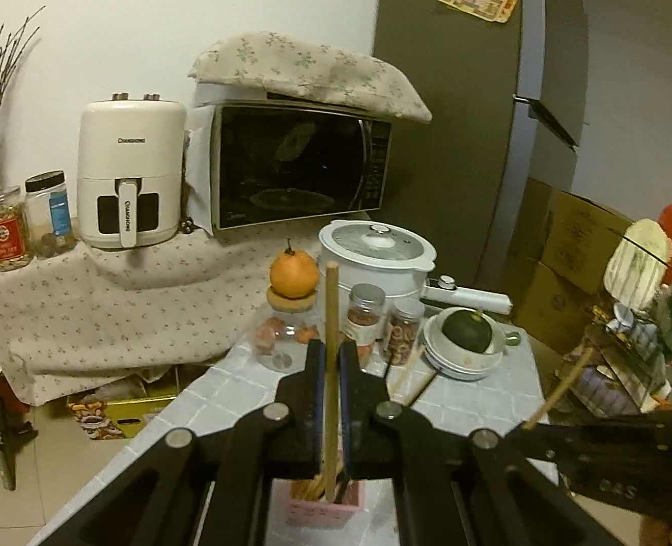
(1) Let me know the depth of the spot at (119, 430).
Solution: 550 millimeters
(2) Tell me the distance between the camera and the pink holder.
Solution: 251 millimeters
